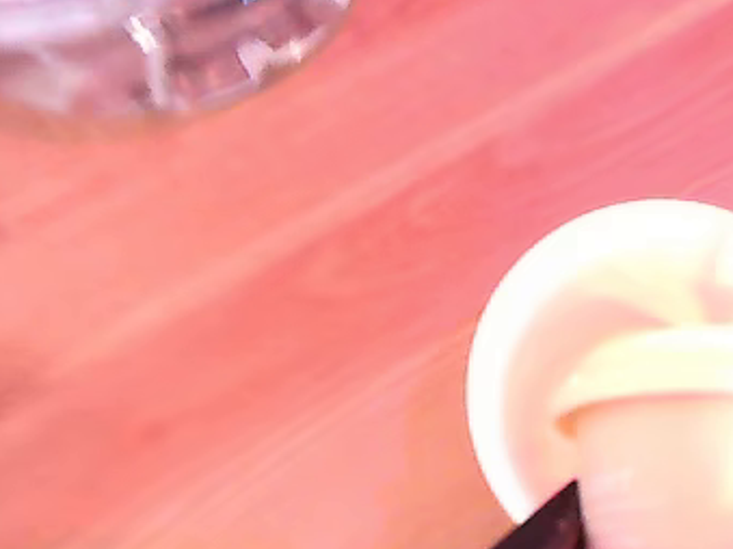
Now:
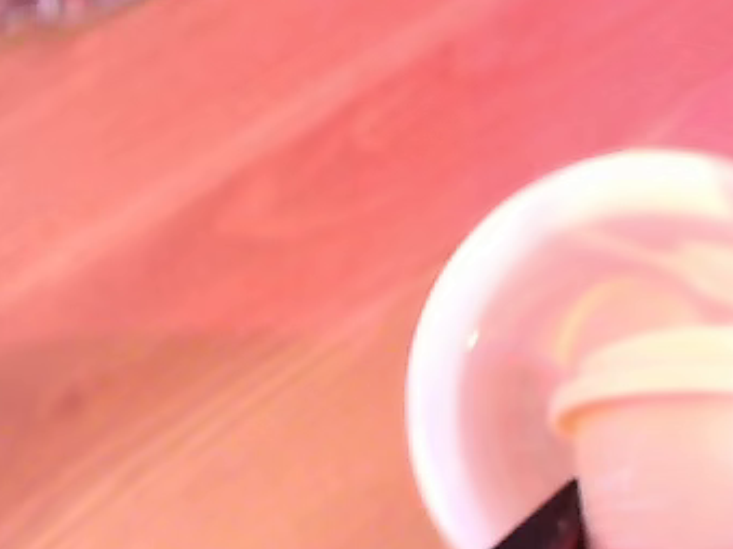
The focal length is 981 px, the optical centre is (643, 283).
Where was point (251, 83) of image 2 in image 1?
[325, 169]
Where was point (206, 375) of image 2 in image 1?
[273, 409]
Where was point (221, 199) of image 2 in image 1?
[295, 263]
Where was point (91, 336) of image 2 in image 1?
[177, 374]
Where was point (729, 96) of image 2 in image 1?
[722, 189]
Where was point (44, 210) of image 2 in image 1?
[144, 269]
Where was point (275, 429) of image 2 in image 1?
[331, 457]
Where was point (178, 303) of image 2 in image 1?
[253, 348]
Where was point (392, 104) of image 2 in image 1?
[442, 189]
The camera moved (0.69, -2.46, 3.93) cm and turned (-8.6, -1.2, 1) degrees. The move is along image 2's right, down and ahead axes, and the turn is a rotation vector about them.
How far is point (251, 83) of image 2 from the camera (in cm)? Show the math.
Same point in image 1: (325, 169)
Lens distortion: small
Corrected for the turn = (325, 169) rotated by (8.6, 1.2, -1) degrees = (335, 23)
Disparity in x = 335 - 251 = 84 px
Pixels from centre = 335 - 643 = -308 px
Depth = (focal length * move right - pixels from centre * move ahead) / disparity = (981 * 0.69 - (-308) * 3.93) / 84 = (676.89 - (-1210.44)) / 84 = 1887.33 / 84 = 22.5 cm
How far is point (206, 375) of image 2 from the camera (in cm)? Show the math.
Same point in image 1: (273, 409)
Lens distortion: small
Corrected for the turn = (273, 409) rotated by (8.6, 1.2, -1) degrees = (300, 267)
Disparity in y = 267 - 375 = -108 px
Pixels from centre = 267 - 283 = -16 px
Depth = (focal length * move down - pixels from centre * move ahead) / disparity = (981 * (-2.46) - (-16) * 3.93) / (-108) = (-2413.26 - (-62.88)) / (-108) = -2350.38 / (-108) = 21.8 cm
